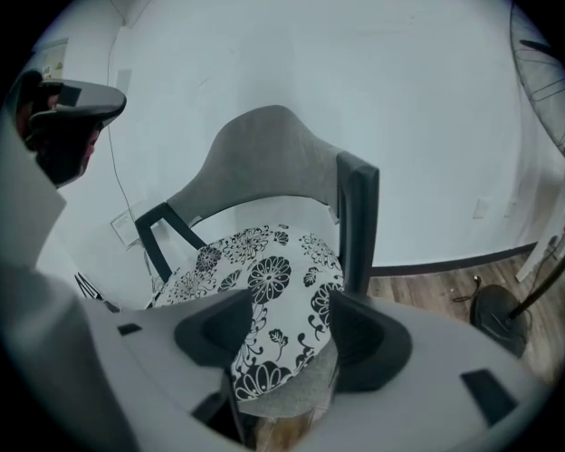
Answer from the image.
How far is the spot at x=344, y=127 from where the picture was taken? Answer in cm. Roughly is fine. 32
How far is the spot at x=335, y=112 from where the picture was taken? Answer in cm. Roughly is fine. 31
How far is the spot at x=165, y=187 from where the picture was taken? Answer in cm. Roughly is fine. 72
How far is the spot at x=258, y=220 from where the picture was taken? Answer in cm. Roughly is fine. 59
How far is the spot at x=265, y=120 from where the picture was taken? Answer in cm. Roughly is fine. 33
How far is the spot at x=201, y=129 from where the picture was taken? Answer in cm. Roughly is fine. 46
